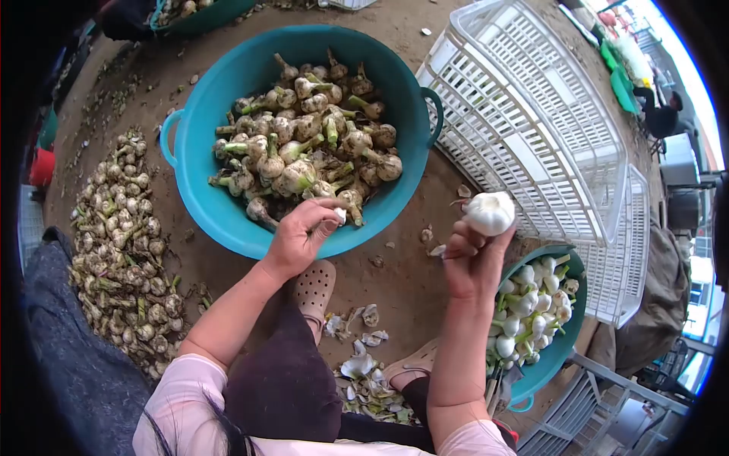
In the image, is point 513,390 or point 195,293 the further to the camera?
point 513,390

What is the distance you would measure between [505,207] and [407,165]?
26.6cm

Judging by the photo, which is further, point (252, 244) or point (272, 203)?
point (272, 203)

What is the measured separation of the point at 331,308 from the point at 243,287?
346mm

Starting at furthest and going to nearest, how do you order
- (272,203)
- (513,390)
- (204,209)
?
(513,390)
(272,203)
(204,209)

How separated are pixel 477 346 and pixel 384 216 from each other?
0.277m

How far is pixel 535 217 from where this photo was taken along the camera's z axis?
543 millimetres

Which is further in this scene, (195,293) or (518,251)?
(518,251)

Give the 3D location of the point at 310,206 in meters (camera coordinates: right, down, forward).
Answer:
(-0.086, -0.035, 0.306)

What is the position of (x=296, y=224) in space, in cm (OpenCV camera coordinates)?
(-9.8, -1.1, 28.7)

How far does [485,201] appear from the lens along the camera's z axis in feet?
0.786

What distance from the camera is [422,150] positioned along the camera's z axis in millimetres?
442

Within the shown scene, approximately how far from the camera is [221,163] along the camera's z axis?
470 millimetres

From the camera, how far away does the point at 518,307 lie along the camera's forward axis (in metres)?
0.534

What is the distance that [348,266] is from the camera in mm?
600

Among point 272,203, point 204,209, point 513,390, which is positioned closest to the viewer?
point 204,209

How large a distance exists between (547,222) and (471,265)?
16.47 inches

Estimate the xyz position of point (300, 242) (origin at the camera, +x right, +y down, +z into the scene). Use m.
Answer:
(-0.094, 0.012, 0.290)

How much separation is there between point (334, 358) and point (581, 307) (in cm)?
89.4

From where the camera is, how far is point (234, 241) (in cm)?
39.5

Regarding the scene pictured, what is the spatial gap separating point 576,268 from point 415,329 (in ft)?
1.880

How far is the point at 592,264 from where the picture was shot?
61.8 centimetres

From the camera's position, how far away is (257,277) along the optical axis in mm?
287
